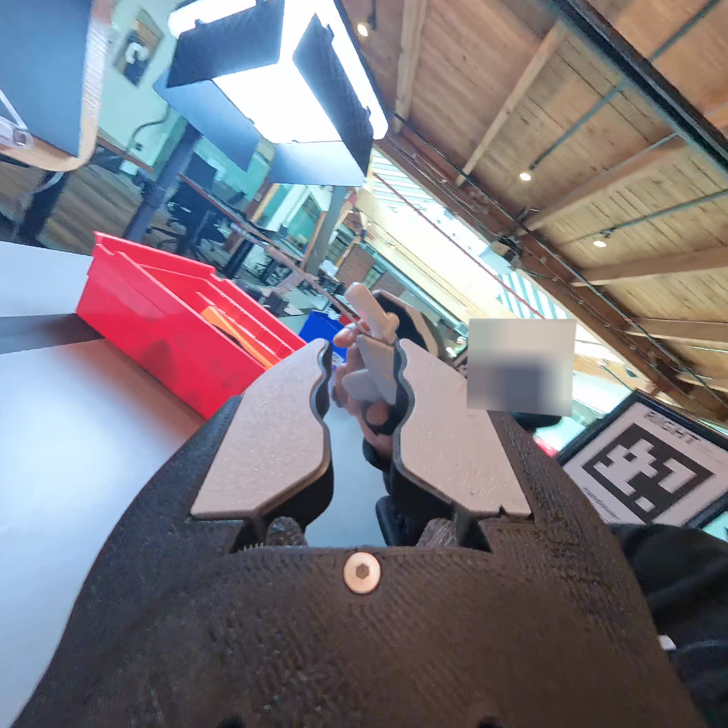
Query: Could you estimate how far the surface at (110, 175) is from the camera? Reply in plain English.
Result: From the viewpoint of this photo, the surface at (110, 175) is 431.9 centimeters away.
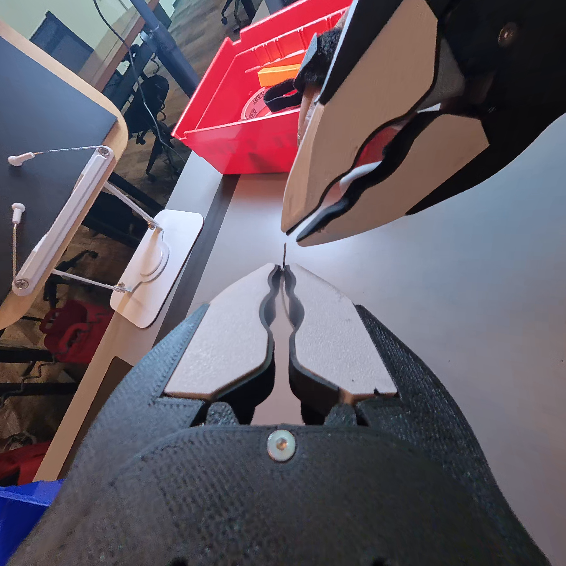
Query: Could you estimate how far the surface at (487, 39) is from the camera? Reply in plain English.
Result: From the viewpoint of this photo, the surface at (487, 39) is 8.1 centimeters away.
